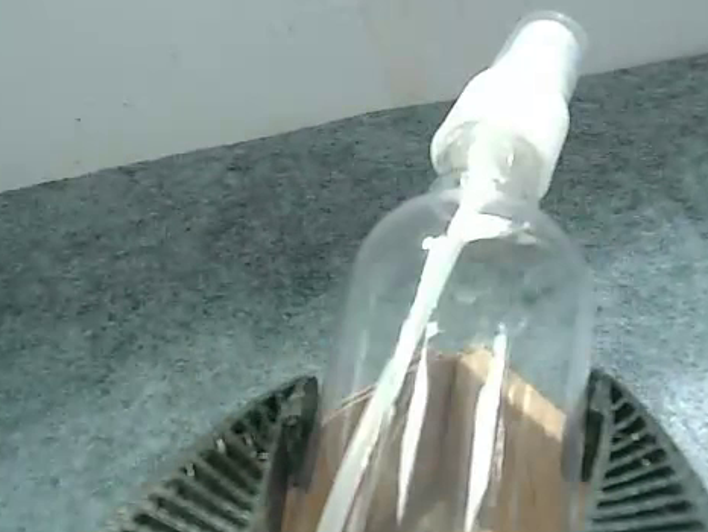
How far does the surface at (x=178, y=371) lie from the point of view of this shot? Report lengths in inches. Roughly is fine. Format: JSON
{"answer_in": 8}
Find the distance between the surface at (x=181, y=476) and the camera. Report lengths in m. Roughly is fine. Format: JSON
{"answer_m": 0.10}
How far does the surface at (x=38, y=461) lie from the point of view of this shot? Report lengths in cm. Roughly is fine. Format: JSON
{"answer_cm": 18}
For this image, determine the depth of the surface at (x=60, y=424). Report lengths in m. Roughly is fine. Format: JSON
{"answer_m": 0.19}
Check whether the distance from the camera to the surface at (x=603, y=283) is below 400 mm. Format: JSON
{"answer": true}
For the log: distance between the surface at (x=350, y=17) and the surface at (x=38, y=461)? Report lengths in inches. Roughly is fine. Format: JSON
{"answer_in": 7}
